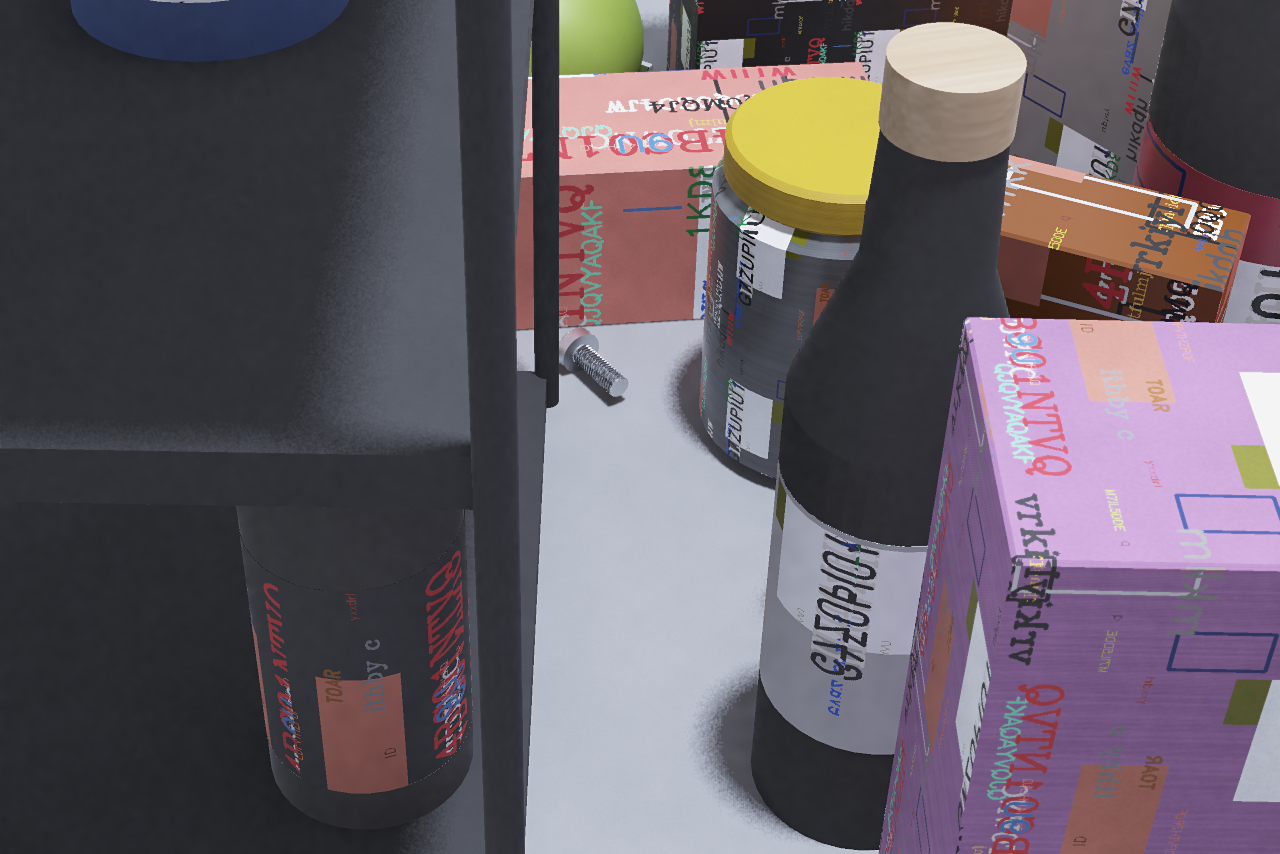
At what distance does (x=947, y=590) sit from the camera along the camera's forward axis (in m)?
0.411

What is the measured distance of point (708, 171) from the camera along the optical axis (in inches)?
27.87

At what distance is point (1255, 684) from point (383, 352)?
170 mm

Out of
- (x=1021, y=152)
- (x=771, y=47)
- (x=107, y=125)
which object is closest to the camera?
(x=107, y=125)

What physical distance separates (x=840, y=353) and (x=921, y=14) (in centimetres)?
36.0

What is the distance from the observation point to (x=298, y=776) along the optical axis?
545mm

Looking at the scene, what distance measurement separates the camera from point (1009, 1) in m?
0.804

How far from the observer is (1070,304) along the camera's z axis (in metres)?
0.515

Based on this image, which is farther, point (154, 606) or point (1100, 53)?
point (1100, 53)

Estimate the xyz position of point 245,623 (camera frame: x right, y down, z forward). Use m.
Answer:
(-0.117, 0.058, 0.608)

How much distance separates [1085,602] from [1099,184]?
205mm

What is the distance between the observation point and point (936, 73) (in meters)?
0.434

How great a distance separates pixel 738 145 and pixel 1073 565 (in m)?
0.303

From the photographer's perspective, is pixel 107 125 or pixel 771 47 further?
pixel 771 47

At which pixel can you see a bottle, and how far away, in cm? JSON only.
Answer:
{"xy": [879, 433], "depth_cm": 47.5}

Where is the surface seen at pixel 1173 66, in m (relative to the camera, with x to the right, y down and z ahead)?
(0.145, -0.098, 0.556)

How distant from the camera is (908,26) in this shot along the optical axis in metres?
0.803

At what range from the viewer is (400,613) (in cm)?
50.3
